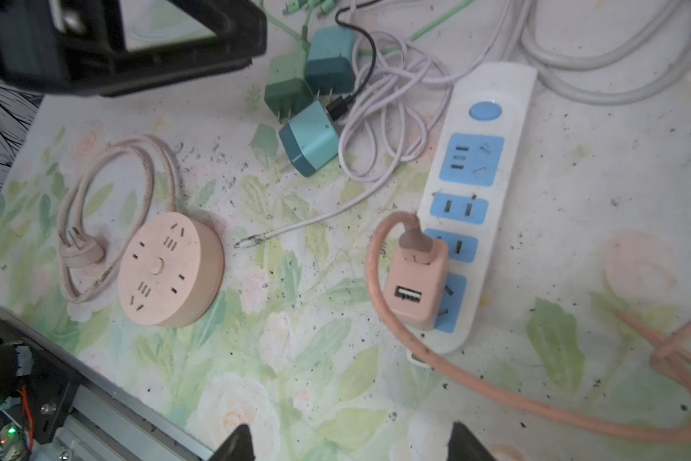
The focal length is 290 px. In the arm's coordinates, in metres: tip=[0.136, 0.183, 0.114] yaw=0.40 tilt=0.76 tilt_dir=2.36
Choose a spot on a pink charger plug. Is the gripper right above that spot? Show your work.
Pink charger plug: at (415, 286)
Where the gripper would land: (404, 388)
Offset right in the image ~ 0.019 m
Offset up in the image ~ 0.053 m
Image right, in the arm's axes = (cos(yaw), sin(yaw)) = (cos(0.40), sin(0.40)) = (0.921, 0.389)
Image up, in the arm's axes = (-sin(yaw), cos(yaw)) = (-0.389, 0.921)
Move = offset right * image right + offset up * image up = 0.019 * (0.921, 0.389) + 0.053 * (-0.389, 0.921) = (-0.003, 0.056) m
New position = tip + move = (0.136, 0.183) + (-0.003, 0.056) = (0.133, 0.239) m
Length of the move = sqrt((-0.003)**2 + 0.056**2) = 0.056 m
Lined up (within 0.02 m)? 0.056 >= 0.02, so no
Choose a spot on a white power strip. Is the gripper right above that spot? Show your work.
White power strip: at (478, 178)
Where the gripper would land: (404, 388)
Offset right in the image ~ 0.057 m
Offset up in the image ~ 0.125 m
Image right, in the arm's axes = (cos(yaw), sin(yaw)) = (cos(0.40), sin(0.40)) = (0.921, 0.389)
Image up, in the arm's axes = (-sin(yaw), cos(yaw)) = (-0.389, 0.921)
Move = offset right * image right + offset up * image up = 0.057 * (0.921, 0.389) + 0.125 * (-0.389, 0.921) = (0.004, 0.137) m
New position = tip + move = (0.136, 0.183) + (0.004, 0.137) = (0.140, 0.320) m
Length of the move = sqrt(0.004**2 + 0.137**2) = 0.137 m
Lined up (within 0.02 m)? 0.137 >= 0.02, so no
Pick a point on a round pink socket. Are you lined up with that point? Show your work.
Round pink socket: at (167, 268)
Where the gripper would land: (404, 388)
Offset right in the image ~ -0.206 m
Offset up in the image ~ 0.091 m
Image right, in the arm's axes = (cos(yaw), sin(yaw)) = (cos(0.40), sin(0.40)) = (0.921, 0.389)
Image up, in the arm's axes = (-sin(yaw), cos(yaw)) = (-0.389, 0.921)
Move = offset right * image right + offset up * image up = -0.206 * (0.921, 0.389) + 0.091 * (-0.389, 0.921) = (-0.225, 0.004) m
New position = tip + move = (0.136, 0.183) + (-0.225, 0.004) = (-0.089, 0.187) m
Length of the move = sqrt((-0.225)**2 + 0.004**2) = 0.225 m
Lined up (within 0.02 m)? 0.225 >= 0.02, so no
